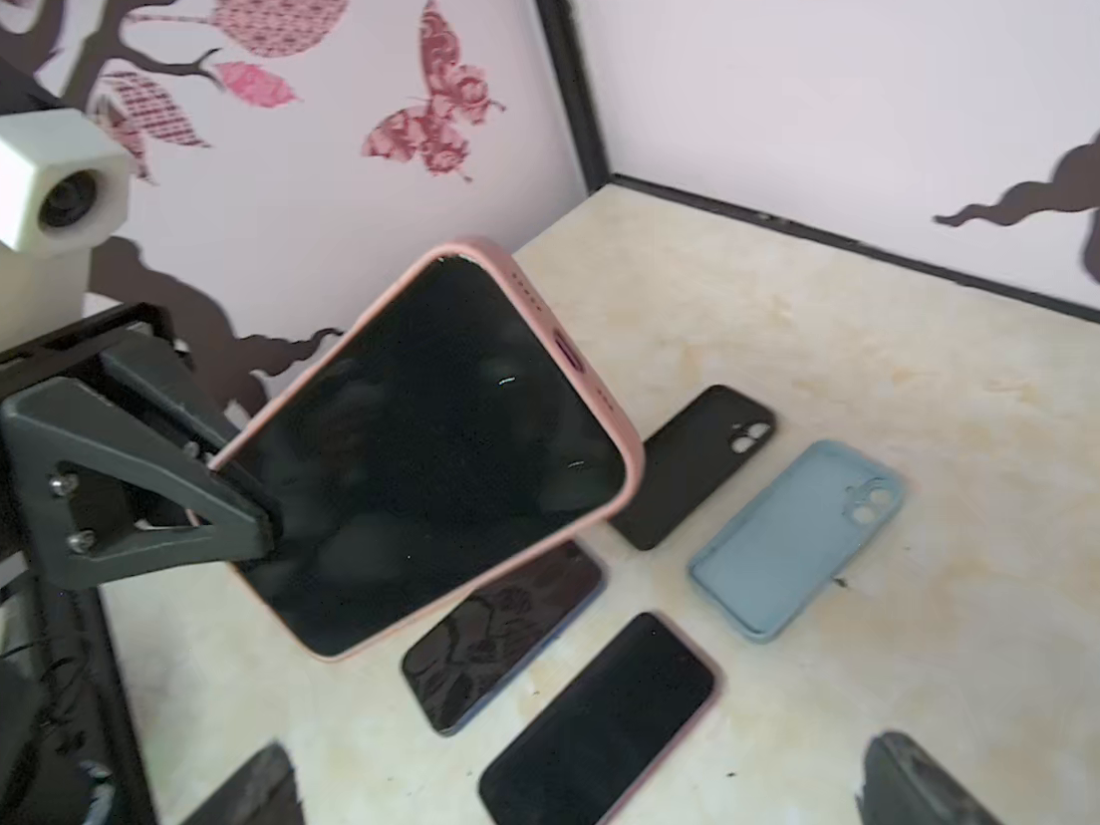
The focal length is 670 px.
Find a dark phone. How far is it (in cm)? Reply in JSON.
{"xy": [577, 759], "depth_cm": 39.1}
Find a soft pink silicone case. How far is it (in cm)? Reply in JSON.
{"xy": [477, 249], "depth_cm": 14.9}
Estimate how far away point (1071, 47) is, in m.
0.473
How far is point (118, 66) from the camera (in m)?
0.585
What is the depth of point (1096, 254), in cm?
53.1
